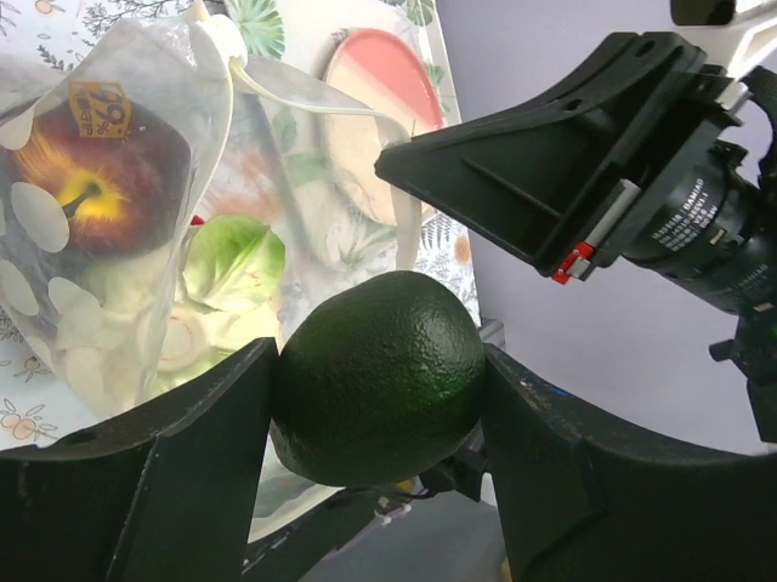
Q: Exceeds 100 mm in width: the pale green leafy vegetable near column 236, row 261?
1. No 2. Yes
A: 1
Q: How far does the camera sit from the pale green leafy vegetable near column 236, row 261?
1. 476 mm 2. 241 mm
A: 2
